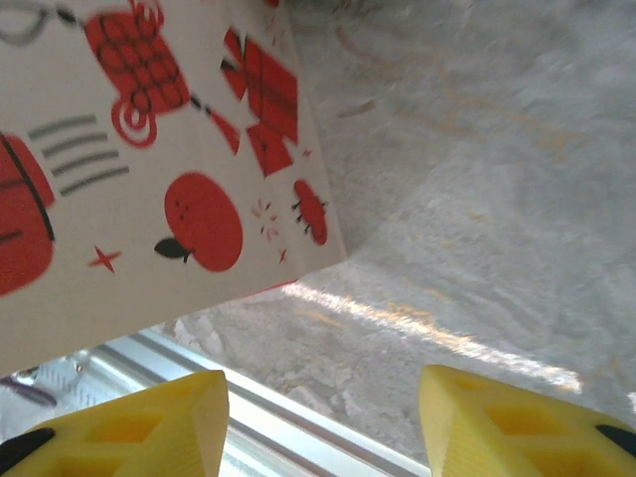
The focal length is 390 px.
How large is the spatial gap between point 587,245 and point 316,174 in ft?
0.470

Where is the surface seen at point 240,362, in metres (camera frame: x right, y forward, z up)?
(-0.059, 0.290, -0.092)

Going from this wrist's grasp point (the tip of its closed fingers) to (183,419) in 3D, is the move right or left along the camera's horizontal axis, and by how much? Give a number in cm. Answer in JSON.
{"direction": "left", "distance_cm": 2.5}

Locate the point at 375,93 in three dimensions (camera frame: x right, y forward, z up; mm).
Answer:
(32, 219, 82)

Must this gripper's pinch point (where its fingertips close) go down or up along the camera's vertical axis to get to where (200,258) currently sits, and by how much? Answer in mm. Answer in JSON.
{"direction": "up", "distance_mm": 28}

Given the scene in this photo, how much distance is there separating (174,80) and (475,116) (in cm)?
14.3

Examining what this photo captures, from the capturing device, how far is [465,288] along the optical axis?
0.677 feet

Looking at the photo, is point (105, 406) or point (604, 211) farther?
point (604, 211)

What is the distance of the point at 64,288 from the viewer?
0.322 feet

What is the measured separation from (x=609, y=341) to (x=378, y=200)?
131mm

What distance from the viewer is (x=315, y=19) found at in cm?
23.2

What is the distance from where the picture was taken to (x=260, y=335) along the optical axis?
27.7 centimetres

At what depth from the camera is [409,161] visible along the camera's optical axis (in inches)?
8.42

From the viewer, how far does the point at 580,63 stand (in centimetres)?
17.2

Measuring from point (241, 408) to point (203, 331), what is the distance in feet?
0.217

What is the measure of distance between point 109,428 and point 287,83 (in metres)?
0.193

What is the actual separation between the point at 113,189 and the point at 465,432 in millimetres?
110

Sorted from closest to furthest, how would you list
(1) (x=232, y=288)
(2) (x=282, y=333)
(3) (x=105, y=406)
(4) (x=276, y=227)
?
(3) (x=105, y=406), (1) (x=232, y=288), (4) (x=276, y=227), (2) (x=282, y=333)

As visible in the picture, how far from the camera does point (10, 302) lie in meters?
0.088

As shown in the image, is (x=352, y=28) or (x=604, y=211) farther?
(x=352, y=28)

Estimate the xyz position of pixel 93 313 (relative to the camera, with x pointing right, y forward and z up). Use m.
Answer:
(-0.060, 0.103, -0.020)

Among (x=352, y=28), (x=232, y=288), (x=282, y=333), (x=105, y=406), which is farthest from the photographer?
(x=282, y=333)

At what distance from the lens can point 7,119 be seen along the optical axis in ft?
0.310

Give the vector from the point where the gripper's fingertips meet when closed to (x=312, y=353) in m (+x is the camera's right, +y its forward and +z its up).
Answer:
(-0.006, 0.164, -0.040)

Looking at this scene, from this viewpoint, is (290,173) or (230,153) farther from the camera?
(290,173)

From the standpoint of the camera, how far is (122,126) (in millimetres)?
120

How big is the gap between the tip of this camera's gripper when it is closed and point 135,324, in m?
0.059
